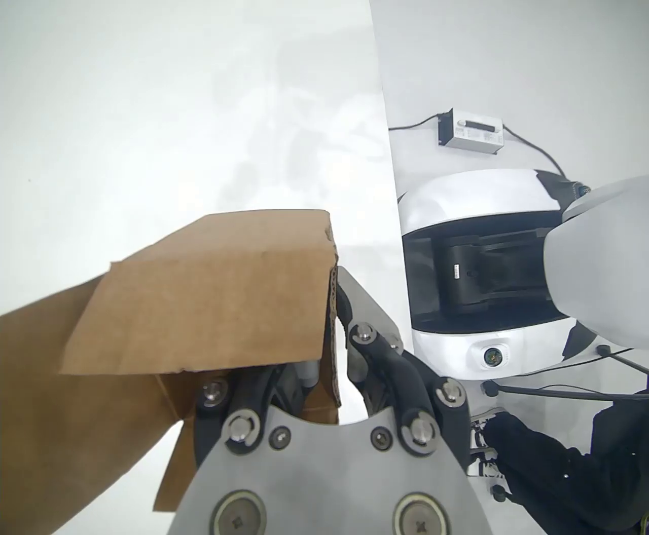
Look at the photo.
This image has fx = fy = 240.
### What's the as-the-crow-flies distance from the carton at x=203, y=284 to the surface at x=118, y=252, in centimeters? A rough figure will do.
30 cm

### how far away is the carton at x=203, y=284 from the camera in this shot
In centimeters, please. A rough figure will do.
7 cm

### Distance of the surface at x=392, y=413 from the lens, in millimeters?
63 mm

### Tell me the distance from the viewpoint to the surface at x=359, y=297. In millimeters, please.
109 mm

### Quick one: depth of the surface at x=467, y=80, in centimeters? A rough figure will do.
110 cm

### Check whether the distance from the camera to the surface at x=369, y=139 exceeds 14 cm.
yes

